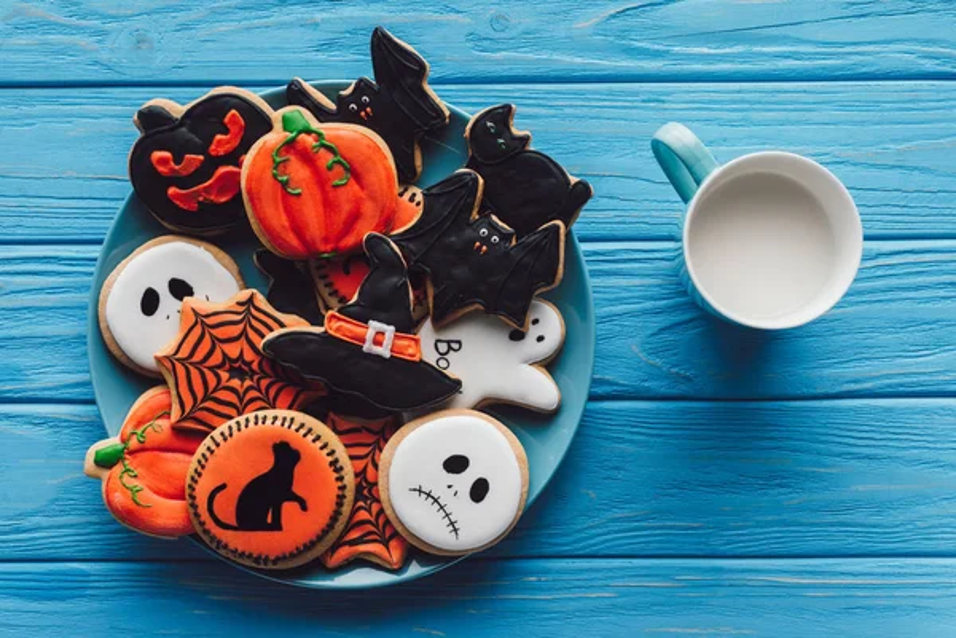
> Width across the white mug, please. [inches] Number only.
3.6
> please estimate depth for the blue ceramic plate
[inches] Number only.
27.9
> Would you mind estimating how wide the blue ceramic plate is? [inches] Number only.
9.9
